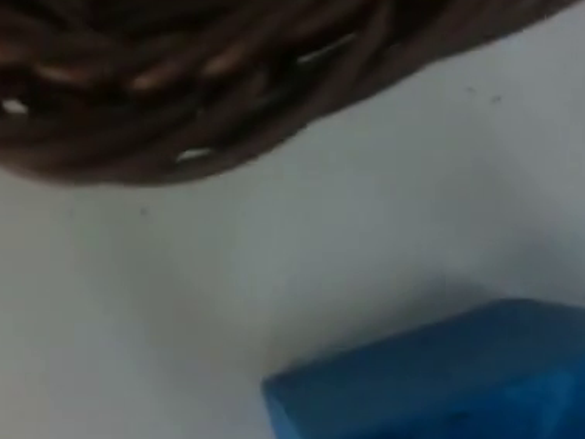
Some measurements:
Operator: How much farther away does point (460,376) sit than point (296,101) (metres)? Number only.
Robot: 0.027
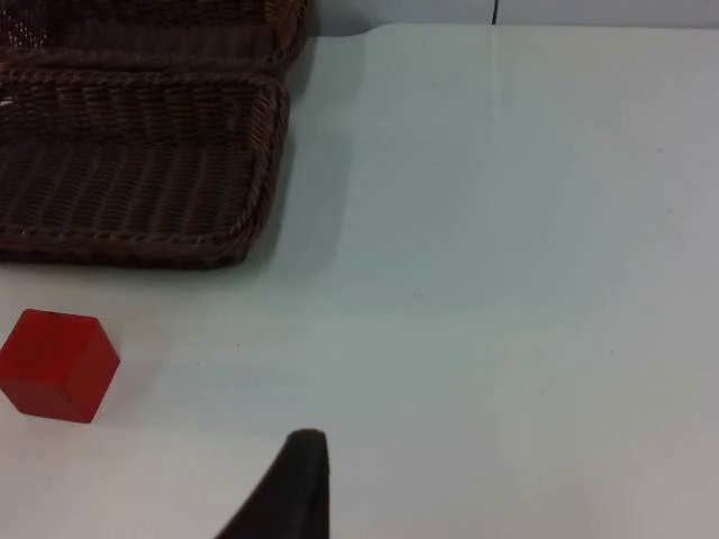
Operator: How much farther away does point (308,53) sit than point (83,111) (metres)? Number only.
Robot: 0.113
